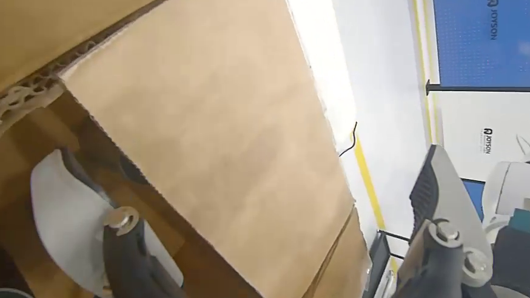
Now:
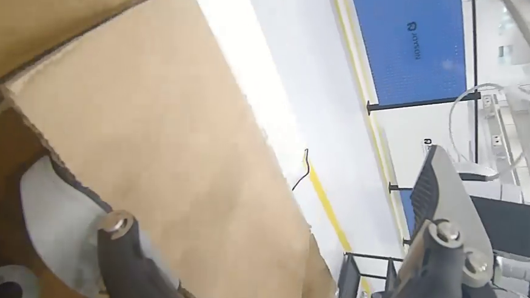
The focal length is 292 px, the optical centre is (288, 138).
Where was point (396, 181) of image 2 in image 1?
hidden
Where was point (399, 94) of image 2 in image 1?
[464, 77]
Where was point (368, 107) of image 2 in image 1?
[427, 87]
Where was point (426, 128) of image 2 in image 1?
[489, 116]
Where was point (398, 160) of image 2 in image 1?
[450, 146]
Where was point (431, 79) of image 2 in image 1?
[504, 63]
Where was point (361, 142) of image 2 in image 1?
[413, 122]
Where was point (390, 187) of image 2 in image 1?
hidden
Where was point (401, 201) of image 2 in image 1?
hidden
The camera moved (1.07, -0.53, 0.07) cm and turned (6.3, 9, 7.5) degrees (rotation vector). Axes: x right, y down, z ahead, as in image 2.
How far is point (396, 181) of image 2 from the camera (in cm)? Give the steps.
Match in image 1: hidden, so can't triangulate
Depth by eye: about 396.5 cm
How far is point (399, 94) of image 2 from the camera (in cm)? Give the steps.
Match in image 1: (464, 77)
Lens distortion: small
With the camera's turn undone = (464, 77) rotated by (-6.3, -9, -7.5) degrees = (398, 96)
Disparity in y = 96 - 94 = 2 px, too small to triangulate
Depth by eye: about 312.4 cm
